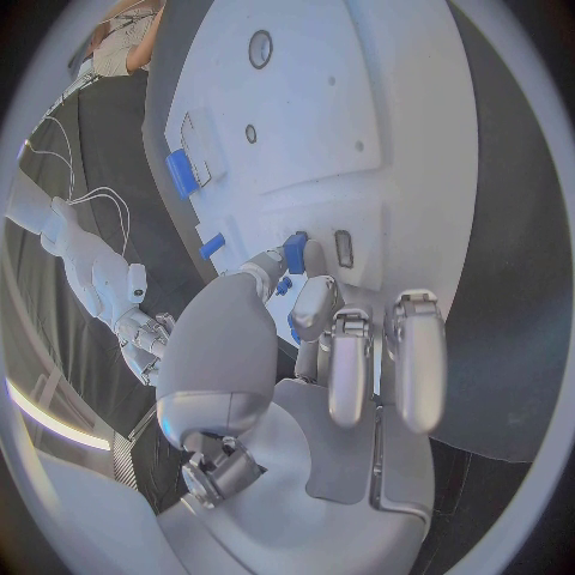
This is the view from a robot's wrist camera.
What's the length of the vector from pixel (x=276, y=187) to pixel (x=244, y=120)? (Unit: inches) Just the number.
2.0

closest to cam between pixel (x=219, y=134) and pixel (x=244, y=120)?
pixel (x=244, y=120)

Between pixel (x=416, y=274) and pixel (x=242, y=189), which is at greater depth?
pixel (x=242, y=189)

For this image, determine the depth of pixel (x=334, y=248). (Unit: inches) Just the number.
4.4

